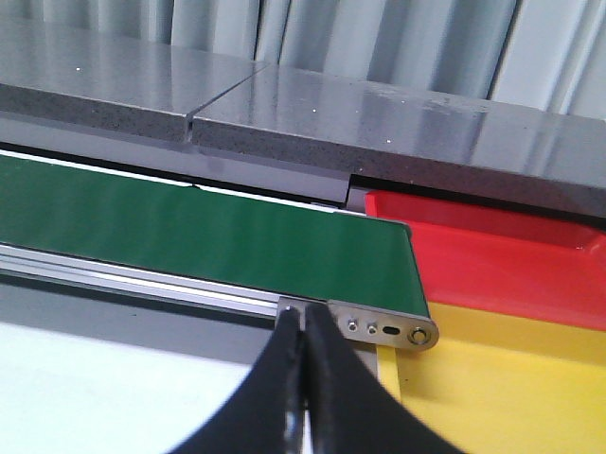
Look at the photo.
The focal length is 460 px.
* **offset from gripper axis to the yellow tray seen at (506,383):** Right by 16.1 cm; down by 18.4 cm.
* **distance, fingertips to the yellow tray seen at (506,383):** 31.6 cm.
